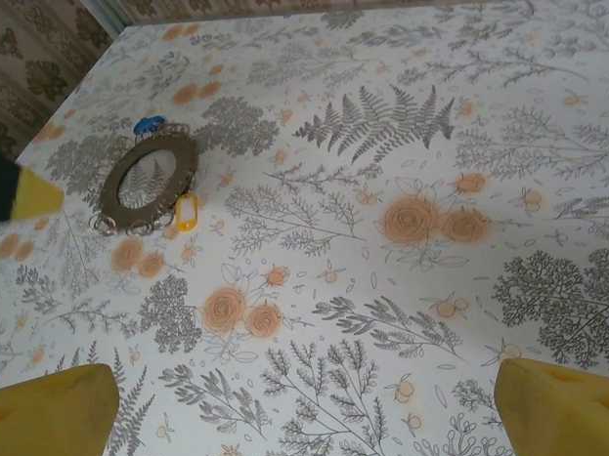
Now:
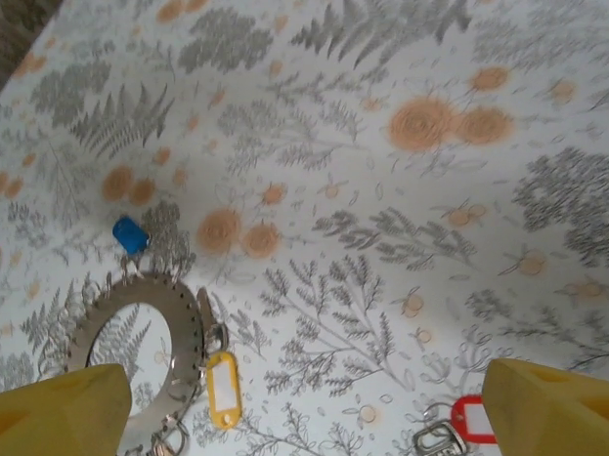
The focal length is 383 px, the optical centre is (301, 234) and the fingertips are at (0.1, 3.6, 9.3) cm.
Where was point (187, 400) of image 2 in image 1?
out of view
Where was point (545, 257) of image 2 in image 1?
[522, 351]
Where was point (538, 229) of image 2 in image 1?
[515, 325]
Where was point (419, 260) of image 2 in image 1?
[410, 347]
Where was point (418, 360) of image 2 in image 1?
[410, 446]
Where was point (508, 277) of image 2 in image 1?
[490, 368]
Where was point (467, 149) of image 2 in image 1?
[452, 246]
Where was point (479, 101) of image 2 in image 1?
[461, 202]
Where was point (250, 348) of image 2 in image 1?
[251, 426]
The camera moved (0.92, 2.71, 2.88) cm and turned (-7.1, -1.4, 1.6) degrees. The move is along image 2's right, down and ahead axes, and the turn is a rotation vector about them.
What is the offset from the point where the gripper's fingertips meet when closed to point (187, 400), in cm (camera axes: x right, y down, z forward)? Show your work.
Match in image 1: out of view, so can't triangulate
Depth by eye ~ 26.0 cm
Right of the camera = (x - centre x) * depth / focal length = (187 - 301) * 26.0 / 383 = -7.7 cm
Down from the camera = (y - centre y) * depth / focal length = (400 - 234) * 26.0 / 383 = 11.3 cm
From the fingertips = (right, down, depth) - fingertips = (-7.7, 11.3, 26.0) - (0.1, 3.6, 9.3) = (-7.8, 7.7, 16.7) cm
If I closed now, would that point be between the fingertips? no
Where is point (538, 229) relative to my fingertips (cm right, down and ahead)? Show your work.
Match in image 1: (515, 325)
Lens distortion: small
Without the rotation = (515, 325) rotated by (7.1, 1.4, -1.6) degrees = (525, 271)
Shift in y = 271 - 229 = 42 px
Pixels from centre = 271 - 234 = 37 px
Depth = (focal length * move down - pixels from centre * move ahead) / shift = (383 * 2.71 - 37 * 2.88) / 42 = (1037.93 - 106.56) / 42 = 931.37 / 42 = 22.2 cm
Right of the camera ~ 13.9 cm
Down from the camera ~ -0.2 cm
From the fingertips = (right, down, depth) - fingertips = (13.9, -0.2, 22.2) - (0.1, 3.6, 9.3) = (13.8, -3.8, 12.9) cm
If I closed now, would that point be between the fingertips? no
